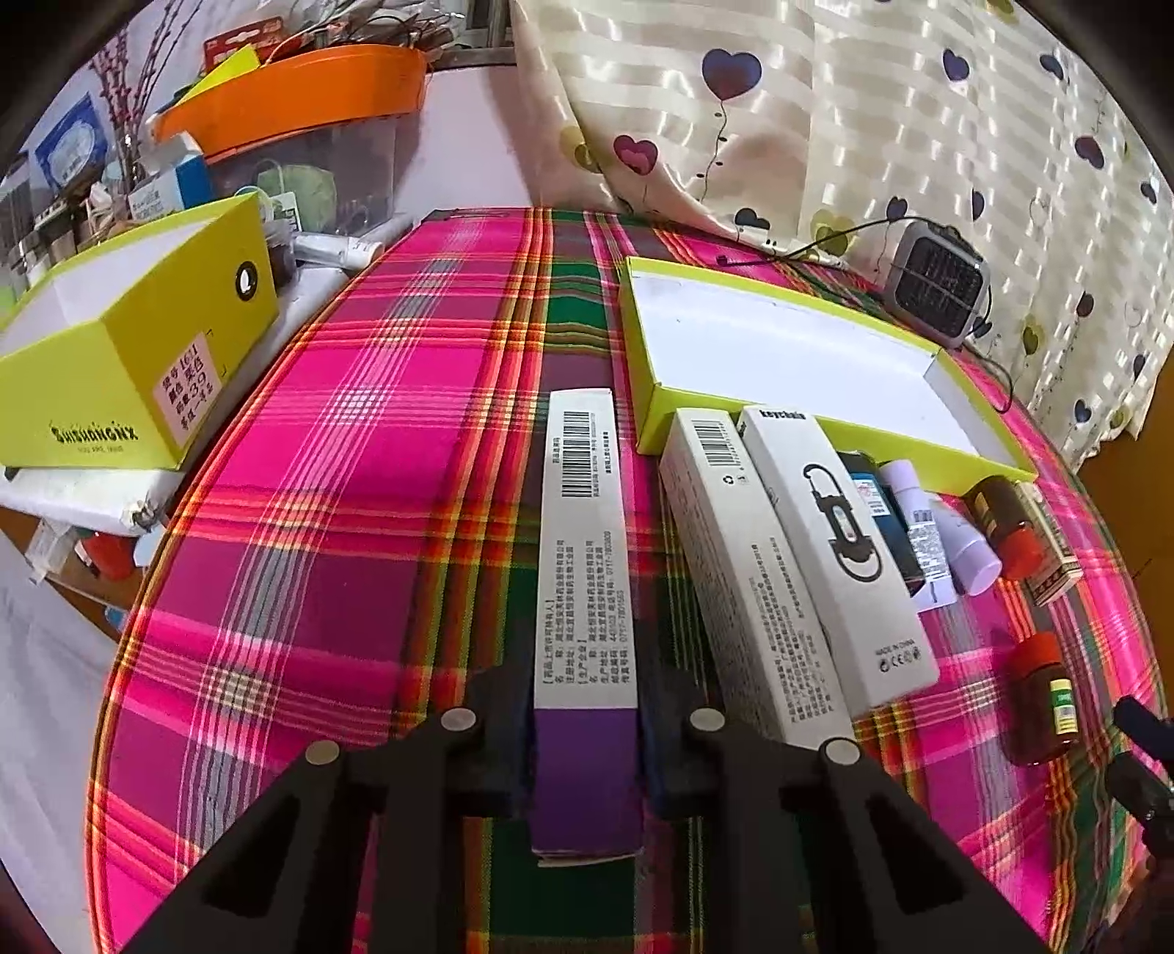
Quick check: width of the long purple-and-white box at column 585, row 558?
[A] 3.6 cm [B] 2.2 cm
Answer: B
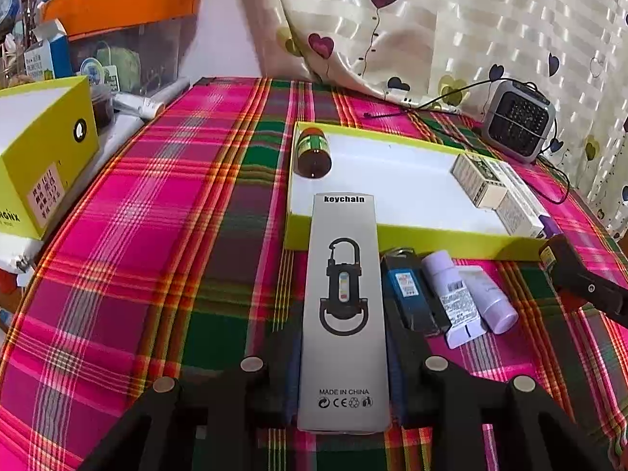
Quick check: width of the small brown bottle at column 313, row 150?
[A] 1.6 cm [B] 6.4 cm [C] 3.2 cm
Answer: C
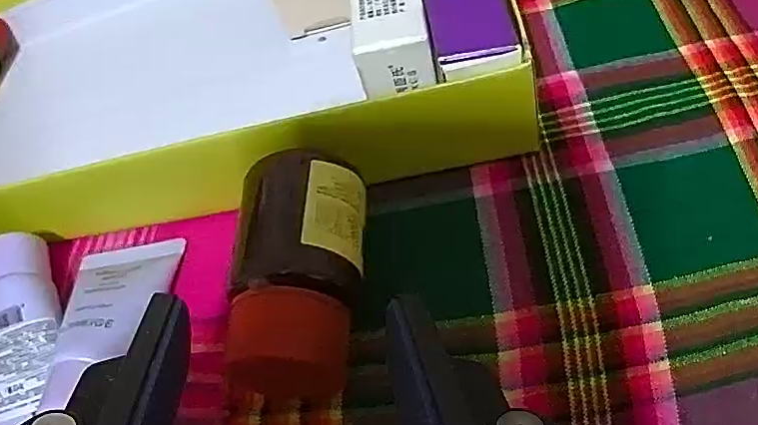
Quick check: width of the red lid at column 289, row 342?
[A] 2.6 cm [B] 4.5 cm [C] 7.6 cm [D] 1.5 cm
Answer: A
